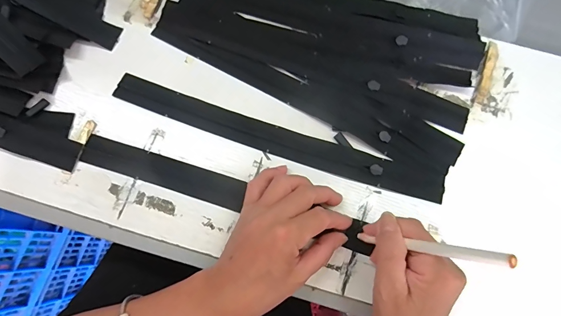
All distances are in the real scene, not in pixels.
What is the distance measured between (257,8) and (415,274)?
1.059 ft

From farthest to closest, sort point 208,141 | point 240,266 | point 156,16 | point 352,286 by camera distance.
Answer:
point 156,16
point 208,141
point 352,286
point 240,266

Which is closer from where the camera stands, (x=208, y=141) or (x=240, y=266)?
(x=240, y=266)

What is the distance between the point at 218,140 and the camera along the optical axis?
13.78 inches

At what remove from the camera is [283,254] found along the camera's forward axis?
0.846 ft

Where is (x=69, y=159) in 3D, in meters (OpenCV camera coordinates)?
(-0.216, 0.002, 0.341)

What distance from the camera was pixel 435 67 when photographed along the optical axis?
375 mm

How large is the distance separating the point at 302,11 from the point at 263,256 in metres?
0.277

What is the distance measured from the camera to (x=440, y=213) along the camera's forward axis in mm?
333

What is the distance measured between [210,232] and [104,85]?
0.639 ft

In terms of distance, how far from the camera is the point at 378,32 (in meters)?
0.370

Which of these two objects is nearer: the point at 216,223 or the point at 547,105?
the point at 216,223

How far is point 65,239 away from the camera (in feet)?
2.489

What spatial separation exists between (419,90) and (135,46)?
319 mm

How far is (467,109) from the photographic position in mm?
362

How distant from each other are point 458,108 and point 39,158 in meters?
0.440

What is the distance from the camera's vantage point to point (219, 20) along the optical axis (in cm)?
38.0

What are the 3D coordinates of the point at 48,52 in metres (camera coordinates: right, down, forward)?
(-0.246, -0.112, 0.354)

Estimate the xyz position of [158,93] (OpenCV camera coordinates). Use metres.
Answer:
(-0.132, -0.069, 0.360)

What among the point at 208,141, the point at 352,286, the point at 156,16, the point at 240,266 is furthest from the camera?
the point at 156,16

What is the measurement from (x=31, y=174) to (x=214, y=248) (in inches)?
7.75

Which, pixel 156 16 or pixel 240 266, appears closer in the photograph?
pixel 240 266

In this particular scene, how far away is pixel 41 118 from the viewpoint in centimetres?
34.5
